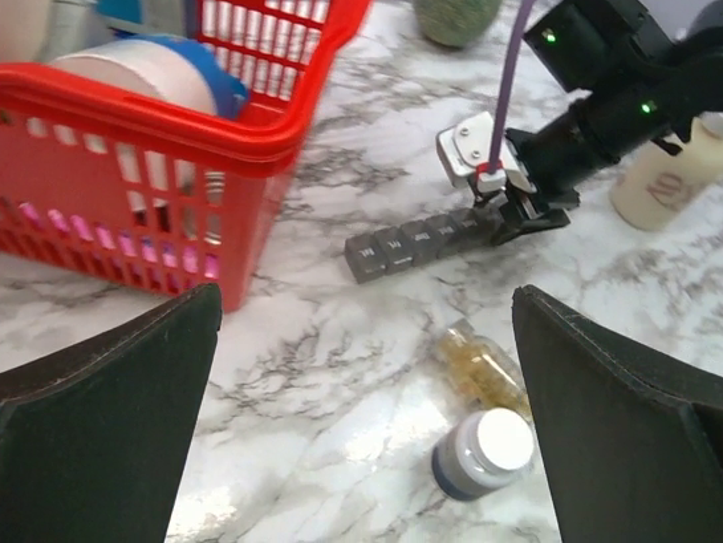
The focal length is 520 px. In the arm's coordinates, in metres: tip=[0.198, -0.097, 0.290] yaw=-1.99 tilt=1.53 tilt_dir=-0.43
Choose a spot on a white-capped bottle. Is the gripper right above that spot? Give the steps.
White-capped bottle: pixel (487, 449)
Where the gripper would land: (289, 493)
Offset right in the image ≈ 0.116 m
Offset up in the image ≈ 0.015 m
Image right, in the arm's axes = (cos(yaw), sin(yaw)) = (cos(-1.99), sin(-1.99)) = (-0.407, -0.913)
Image up, in the arm's axes = (-sin(yaw), cos(yaw)) = (0.913, -0.407)
Move = offset right × image right + offset up × image up = 0.116 × (-0.407, -0.913) + 0.015 × (0.913, -0.407) = (-0.034, -0.112) m
Goal = tip + move = (0.198, -0.097) + (-0.034, -0.112) = (0.164, -0.209) m
Length of the move = √((-0.034)² + (-0.112)²) = 0.117 m
Lined up (within 0.02 m)? 0.117 ≥ 0.02, so no
